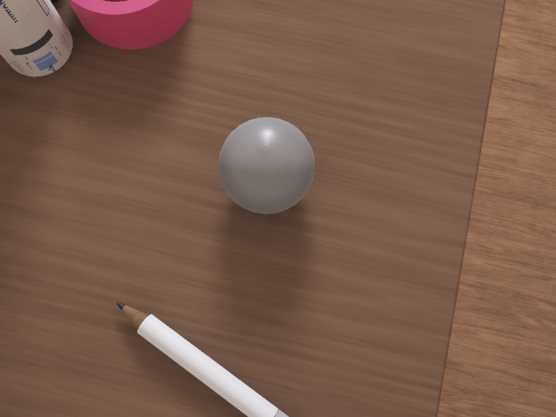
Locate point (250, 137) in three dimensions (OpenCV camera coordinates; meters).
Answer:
(-0.018, -0.046, 0.373)

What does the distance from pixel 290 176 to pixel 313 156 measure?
0.029 metres

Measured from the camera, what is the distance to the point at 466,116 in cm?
44.5

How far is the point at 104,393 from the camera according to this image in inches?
15.49

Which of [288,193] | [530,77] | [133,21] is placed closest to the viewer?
[288,193]

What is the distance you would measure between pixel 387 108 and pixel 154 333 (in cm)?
24.0

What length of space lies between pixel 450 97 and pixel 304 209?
0.146 metres

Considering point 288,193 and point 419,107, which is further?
point 419,107

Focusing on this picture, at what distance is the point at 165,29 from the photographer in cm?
45.1

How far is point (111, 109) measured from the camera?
0.448 metres

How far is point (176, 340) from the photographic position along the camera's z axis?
15.30 inches

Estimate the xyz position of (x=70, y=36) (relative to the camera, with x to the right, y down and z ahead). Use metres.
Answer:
(-0.163, -0.135, 0.455)

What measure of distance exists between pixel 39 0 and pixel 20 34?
0.087 feet

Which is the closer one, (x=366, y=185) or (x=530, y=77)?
(x=366, y=185)

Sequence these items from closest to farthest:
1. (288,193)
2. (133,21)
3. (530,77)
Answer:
(288,193)
(133,21)
(530,77)

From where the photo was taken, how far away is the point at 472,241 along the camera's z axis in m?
1.354

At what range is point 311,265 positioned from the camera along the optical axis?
0.416 meters

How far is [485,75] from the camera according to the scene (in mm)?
454

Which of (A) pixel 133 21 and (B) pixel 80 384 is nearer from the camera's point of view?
(B) pixel 80 384

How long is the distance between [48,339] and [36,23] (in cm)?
21.9

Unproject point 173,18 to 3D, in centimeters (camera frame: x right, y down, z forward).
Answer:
(-8.1, -14.7, 44.8)

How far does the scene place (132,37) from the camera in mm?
445

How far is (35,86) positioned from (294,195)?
23.1cm
